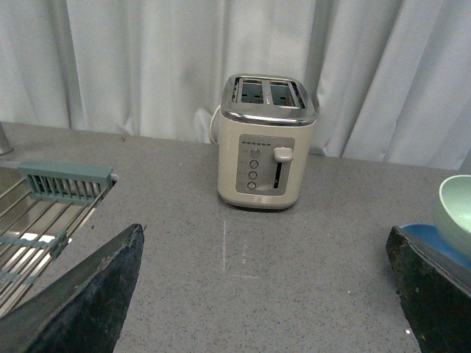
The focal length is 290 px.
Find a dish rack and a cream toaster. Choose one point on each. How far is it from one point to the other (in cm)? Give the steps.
Dish rack: at (56, 194), depth ≈ 63.3 cm
Cream toaster: at (267, 119), depth ≈ 42.8 cm
Difference across the image ≈ 45.1 cm
Depth difference = 63.3 - 42.8 = 20.5 cm
Straight-line distance = √(difference across the image² + depth difference²) = √(45.1² + 20.5²) = 49.5 cm
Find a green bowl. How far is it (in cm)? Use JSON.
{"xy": [450, 195], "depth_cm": 39.4}
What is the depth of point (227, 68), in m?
0.648
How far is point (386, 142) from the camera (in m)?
0.683
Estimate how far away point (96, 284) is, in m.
0.071
